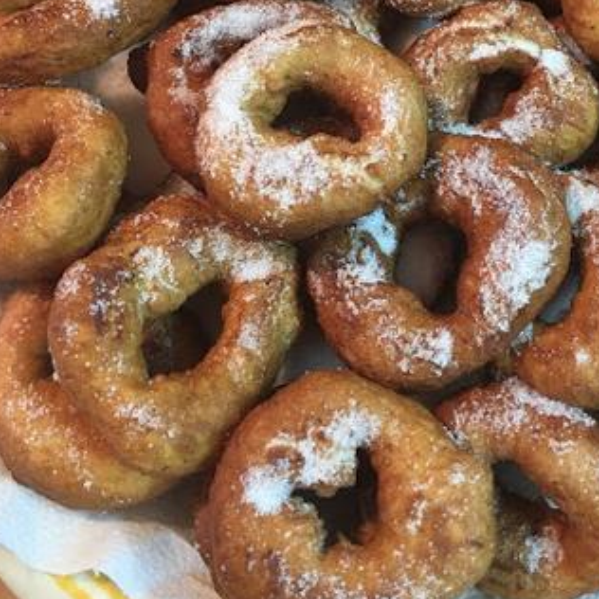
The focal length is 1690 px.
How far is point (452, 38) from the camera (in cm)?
50.2
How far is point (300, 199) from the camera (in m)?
0.451
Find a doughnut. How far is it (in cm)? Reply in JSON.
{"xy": [364, 563], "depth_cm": 43.3}
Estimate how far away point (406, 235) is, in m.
0.491
